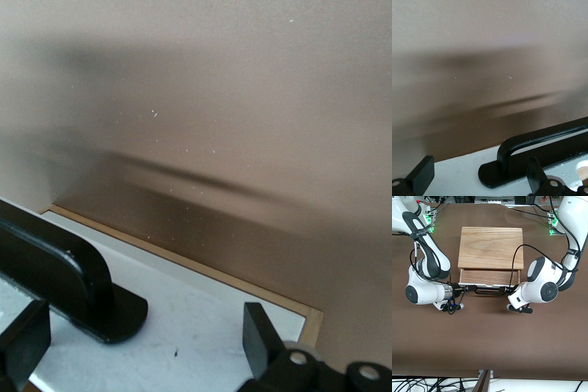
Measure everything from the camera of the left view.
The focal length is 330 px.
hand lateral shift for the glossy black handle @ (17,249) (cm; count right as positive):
-7.9
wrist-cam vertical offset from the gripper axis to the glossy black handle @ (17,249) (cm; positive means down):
-2.2
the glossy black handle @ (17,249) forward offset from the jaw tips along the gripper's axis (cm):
2.9
